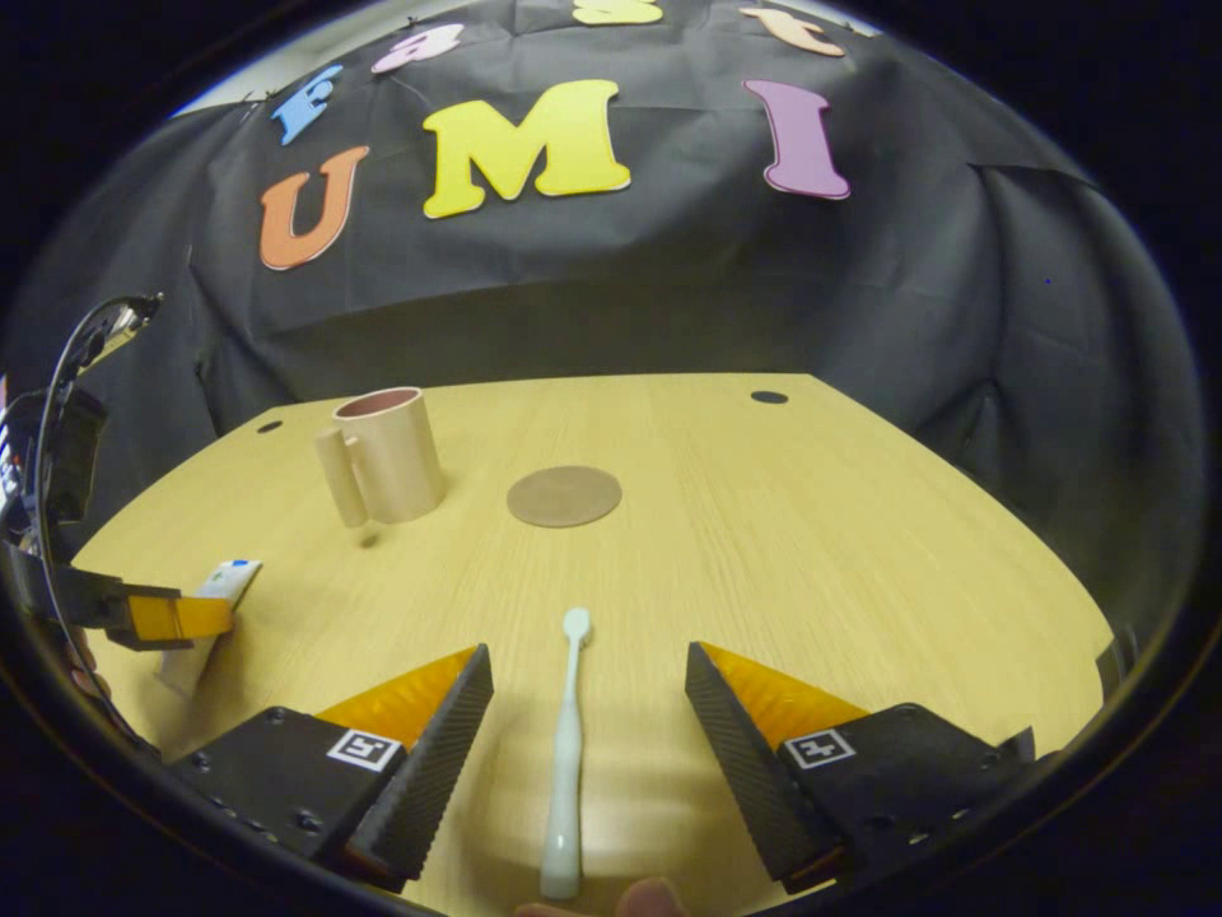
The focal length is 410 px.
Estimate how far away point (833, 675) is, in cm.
14.6
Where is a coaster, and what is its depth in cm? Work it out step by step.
Pixel: (565, 497)
Edge pixels: (507, 496), (621, 496)
Apparent size = 621 - 507 = 114 px
Physical size ≈ 8.9 cm
Depth = focal length * physical size / apparent size = 410 * 8.9 / 114 = 32.0 cm
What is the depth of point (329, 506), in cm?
31.2
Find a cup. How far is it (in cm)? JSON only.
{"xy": [387, 455], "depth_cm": 26.5}
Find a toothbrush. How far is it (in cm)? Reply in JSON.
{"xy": [565, 752], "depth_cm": 12.2}
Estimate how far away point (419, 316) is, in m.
0.60
